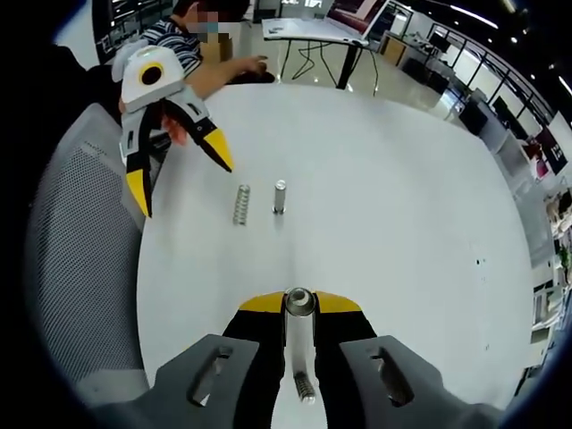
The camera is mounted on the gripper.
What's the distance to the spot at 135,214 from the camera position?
0.218 m
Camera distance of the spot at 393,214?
0.259 m
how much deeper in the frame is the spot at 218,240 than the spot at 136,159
0.081 m
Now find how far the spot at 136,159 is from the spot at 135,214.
0.134 m
